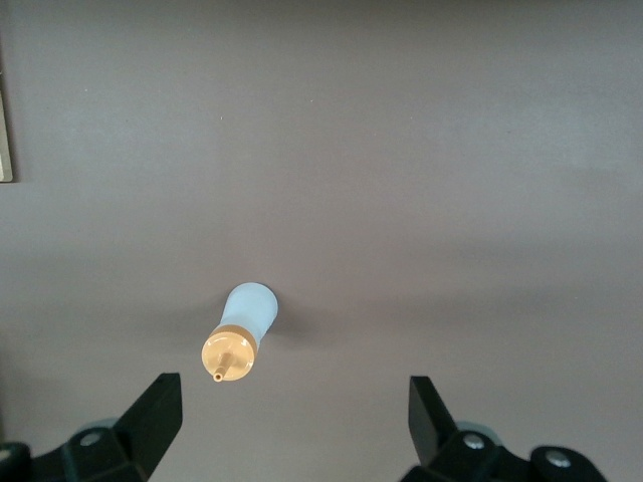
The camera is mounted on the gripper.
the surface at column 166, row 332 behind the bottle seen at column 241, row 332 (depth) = 15.5 centimetres
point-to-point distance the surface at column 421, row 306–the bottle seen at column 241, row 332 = 26.4 centimetres
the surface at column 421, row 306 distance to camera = 53.9 centimetres
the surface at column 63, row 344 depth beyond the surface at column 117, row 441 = 43.7 centimetres
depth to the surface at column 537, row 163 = 50.9 centimetres
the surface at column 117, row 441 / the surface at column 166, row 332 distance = 47.0 centimetres
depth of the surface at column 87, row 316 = 54.0 centimetres
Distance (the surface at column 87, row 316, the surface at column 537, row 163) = 64.7 centimetres
